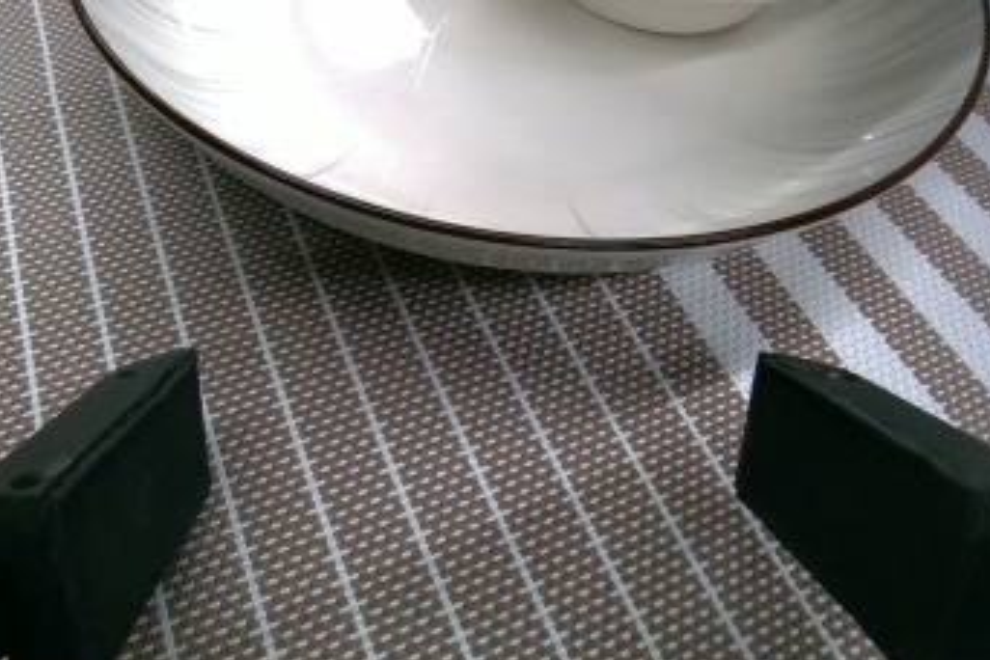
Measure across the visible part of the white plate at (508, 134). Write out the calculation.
Actual size ≈ 11.9 cm
Opposite edges: (189, 136), (950, 136)
Apparent size = 950 − 189 = 761 px
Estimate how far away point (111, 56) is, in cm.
9.7
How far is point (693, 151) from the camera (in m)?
0.129
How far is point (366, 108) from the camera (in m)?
0.130
